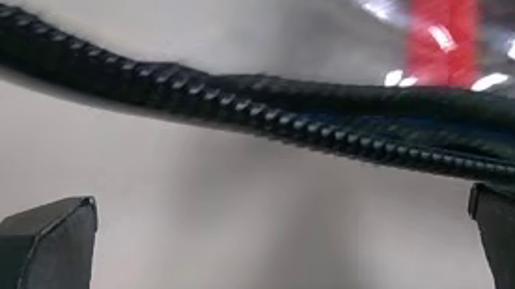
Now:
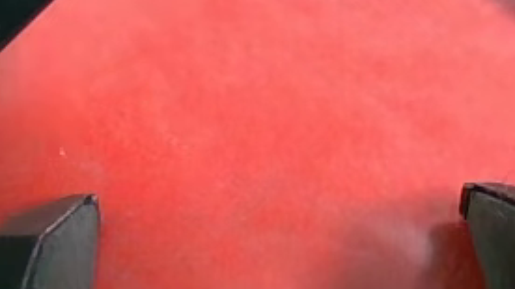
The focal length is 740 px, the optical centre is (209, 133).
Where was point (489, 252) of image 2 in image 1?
on the gripper
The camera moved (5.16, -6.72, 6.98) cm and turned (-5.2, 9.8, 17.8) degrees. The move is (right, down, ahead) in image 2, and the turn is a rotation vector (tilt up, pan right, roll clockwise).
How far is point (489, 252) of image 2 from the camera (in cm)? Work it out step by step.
Same point in image 1: it moves with the camera, so can't triangulate
Estimated depth ~ 9.3 cm
